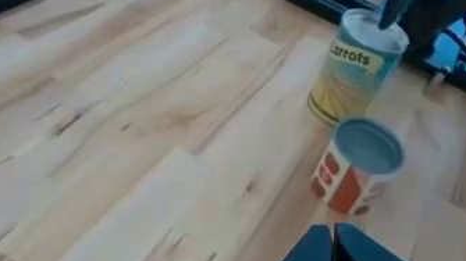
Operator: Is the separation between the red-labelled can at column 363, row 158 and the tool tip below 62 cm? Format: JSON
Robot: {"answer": true}
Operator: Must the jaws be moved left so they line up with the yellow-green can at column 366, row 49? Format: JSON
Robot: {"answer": false}
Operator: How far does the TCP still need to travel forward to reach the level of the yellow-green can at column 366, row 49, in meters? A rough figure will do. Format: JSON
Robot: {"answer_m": 0.31}
